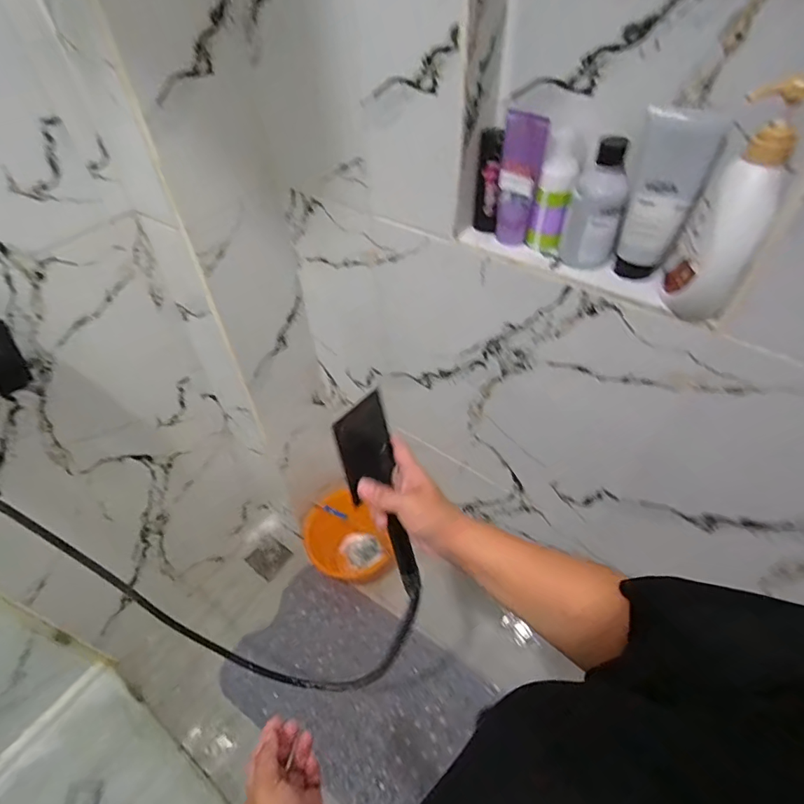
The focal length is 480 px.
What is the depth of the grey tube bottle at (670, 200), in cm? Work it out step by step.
Edges: (686, 107), (641, 278)
Physical size ~ 19.7 cm
Size in pixels = sqrt((686 - 641)**2 + (278 - 107)**2) = 177 px
Distance = focal length * physical size / size in pixels = 480 * 19.7 / 177 = 53.4 cm
